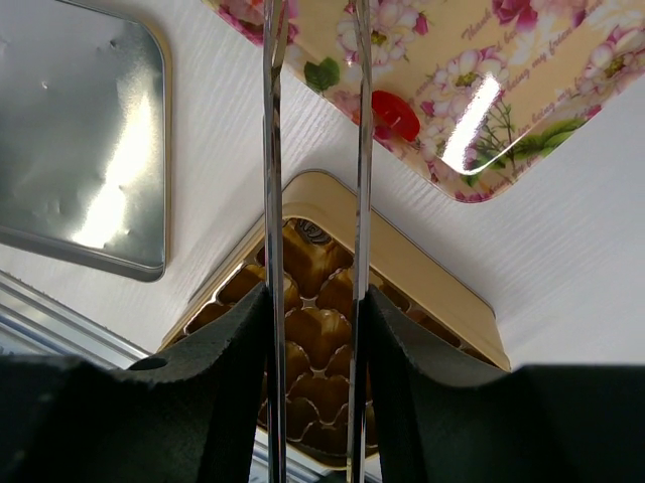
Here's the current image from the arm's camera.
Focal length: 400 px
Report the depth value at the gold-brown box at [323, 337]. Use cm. 27.0
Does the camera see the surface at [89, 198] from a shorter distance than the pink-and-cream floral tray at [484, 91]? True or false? False.
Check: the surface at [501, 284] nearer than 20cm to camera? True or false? False.
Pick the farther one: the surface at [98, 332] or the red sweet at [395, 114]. surface at [98, 332]
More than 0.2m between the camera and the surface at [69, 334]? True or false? True.
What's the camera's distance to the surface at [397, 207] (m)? 0.250
